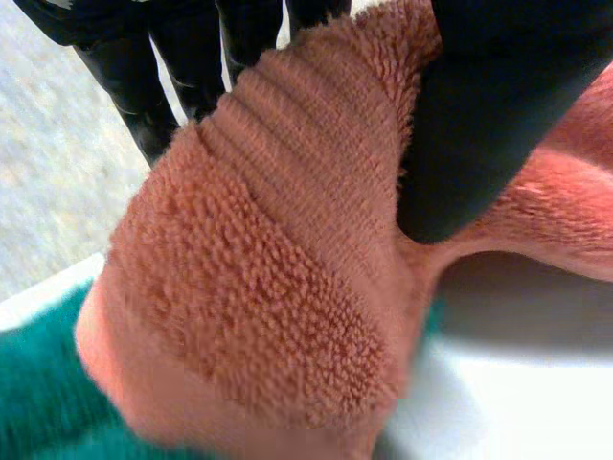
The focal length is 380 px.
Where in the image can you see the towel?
(260, 287)

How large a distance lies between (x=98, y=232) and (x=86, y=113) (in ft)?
0.542

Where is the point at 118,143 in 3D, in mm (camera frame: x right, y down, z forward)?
(-268, -128, 530)

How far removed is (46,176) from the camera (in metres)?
0.499

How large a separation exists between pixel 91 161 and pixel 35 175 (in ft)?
0.227

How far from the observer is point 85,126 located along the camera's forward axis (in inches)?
20.01

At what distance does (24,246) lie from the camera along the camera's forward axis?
1.654 feet

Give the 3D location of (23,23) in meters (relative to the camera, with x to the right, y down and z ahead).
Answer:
(-0.347, -0.257, 0.457)

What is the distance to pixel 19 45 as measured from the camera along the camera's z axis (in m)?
0.460

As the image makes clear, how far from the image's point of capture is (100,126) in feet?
1.694

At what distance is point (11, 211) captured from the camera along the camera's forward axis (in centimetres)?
49.0

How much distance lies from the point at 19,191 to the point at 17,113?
0.099 m

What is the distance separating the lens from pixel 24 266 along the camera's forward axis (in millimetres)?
509

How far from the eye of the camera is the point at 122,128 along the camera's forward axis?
52.8 centimetres

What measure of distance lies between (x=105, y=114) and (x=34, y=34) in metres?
0.115
